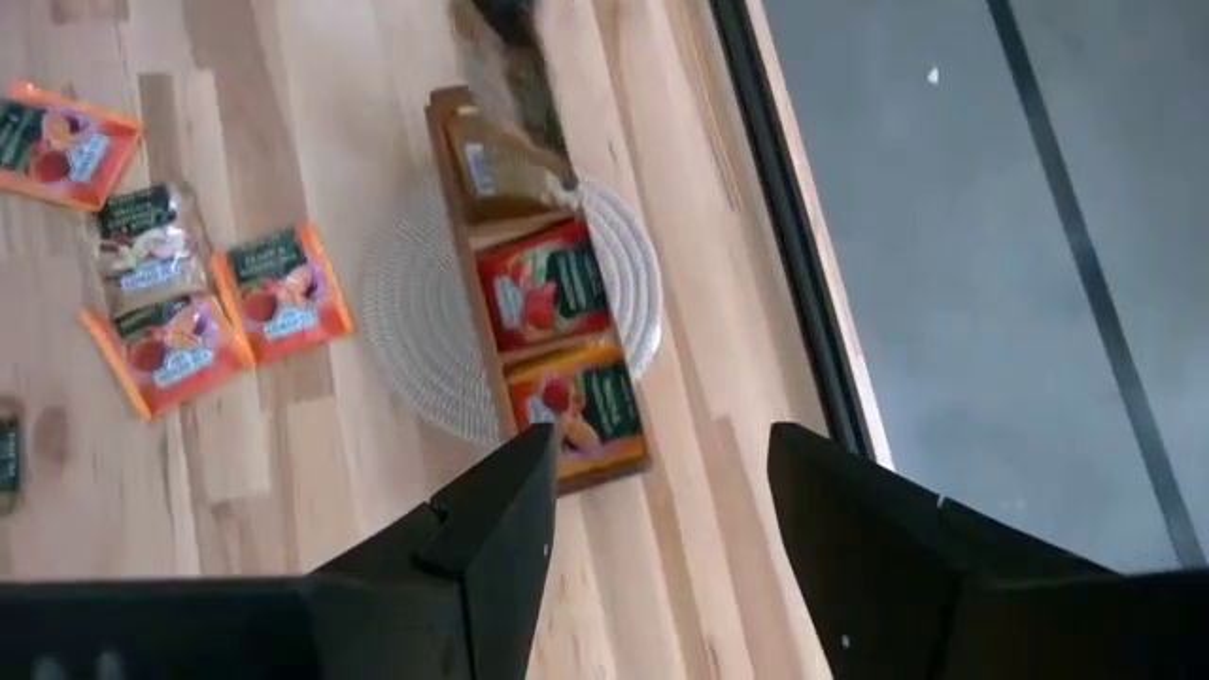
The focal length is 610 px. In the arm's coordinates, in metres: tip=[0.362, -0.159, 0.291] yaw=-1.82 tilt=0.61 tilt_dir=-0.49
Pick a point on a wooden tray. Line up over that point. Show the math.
Wooden tray: pixel (476, 237)
Where the gripper would land: (558, 475)
Gap right in the image: about -0.055 m
Gap up in the image: about 0.137 m
Image right, in the arm's axes = (cos(yaw), sin(yaw)) = (cos(-1.82), sin(-1.82)) = (-0.247, -0.969)
Image up, in the arm's axes = (-sin(yaw), cos(yaw)) = (0.969, -0.247)
Move = gap right * image right + gap up * image up = -0.055 * (-0.247, -0.969) + 0.137 * (0.969, -0.247) = (0.146, 0.019) m
New position = tip + move = (0.362, -0.159) + (0.146, 0.019) = (0.508, -0.140) m
Distance to move = sqrt(0.146^2 + 0.019^2) = 0.147 m
Lined up to begin with (within 0.02 m)? 0.147 >= 0.02, so no
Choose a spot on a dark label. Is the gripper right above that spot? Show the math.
Dark label: pixel (271, 255)
Where the gripper would land: (558, 475)
Gap right in the image: about -0.185 m
Gap up in the image: about 0.134 m
Image right, in the arm's axes = (cos(yaw), sin(yaw)) = (cos(-1.82), sin(-1.82)) = (-0.247, -0.969)
Image up, in the arm's axes = (-sin(yaw), cos(yaw)) = (0.969, -0.247)
Move = gap right * image right + gap up * image up = -0.185 * (-0.247, -0.969) + 0.134 * (0.969, -0.247) = (0.176, 0.146) m
New position = tip + move = (0.362, -0.159) + (0.176, 0.146) = (0.538, -0.013) m
Distance to move = sqrt(0.176^2 + 0.146^2) = 0.229 m
Lined up (within 0.02 m)? 0.229 >= 0.02, so no
